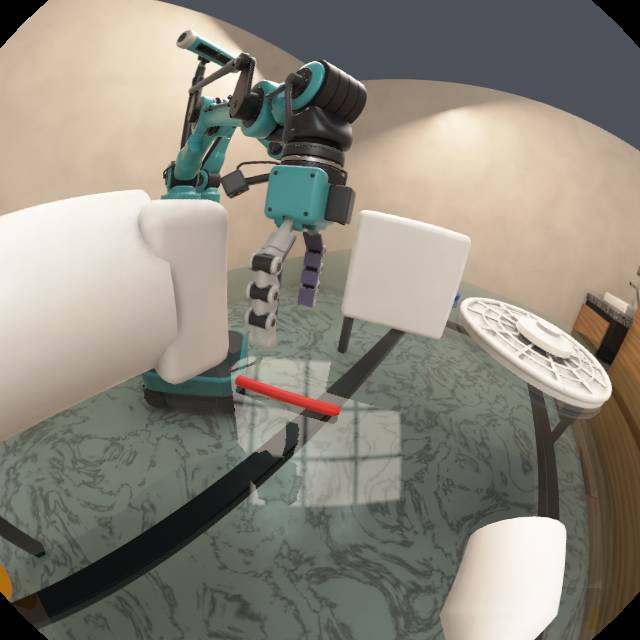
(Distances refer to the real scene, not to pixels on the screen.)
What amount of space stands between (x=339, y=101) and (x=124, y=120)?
170.7 cm

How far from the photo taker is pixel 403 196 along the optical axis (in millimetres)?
2149

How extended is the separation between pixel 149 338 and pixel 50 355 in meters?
0.124

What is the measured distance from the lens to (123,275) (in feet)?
0.668

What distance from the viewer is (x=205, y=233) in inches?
10.75

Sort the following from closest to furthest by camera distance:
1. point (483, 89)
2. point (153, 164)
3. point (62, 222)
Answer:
point (62, 222)
point (153, 164)
point (483, 89)

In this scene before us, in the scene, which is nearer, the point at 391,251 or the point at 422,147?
the point at 391,251

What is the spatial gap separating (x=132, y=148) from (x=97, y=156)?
239mm

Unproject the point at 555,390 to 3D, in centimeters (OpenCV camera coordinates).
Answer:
(54.6, 16.3, 38.9)

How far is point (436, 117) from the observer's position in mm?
1658

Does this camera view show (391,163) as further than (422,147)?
Yes

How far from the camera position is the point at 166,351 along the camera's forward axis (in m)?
0.289

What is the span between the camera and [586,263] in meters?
1.287

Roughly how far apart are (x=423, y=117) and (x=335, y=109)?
2.516 meters

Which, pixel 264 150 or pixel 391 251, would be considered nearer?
pixel 391 251

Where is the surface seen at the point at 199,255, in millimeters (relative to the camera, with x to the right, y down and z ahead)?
(-147, -79, 279)

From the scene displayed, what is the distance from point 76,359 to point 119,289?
9.0cm

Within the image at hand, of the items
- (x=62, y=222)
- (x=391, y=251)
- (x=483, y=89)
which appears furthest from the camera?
(x=483, y=89)

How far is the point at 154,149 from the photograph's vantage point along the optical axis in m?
1.127

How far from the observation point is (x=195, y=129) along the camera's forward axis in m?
0.404

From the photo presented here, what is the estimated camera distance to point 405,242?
50.3cm

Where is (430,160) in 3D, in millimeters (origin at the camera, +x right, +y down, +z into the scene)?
(1027, -1482, 1871)

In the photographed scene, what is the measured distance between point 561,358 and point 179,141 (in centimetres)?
227.6
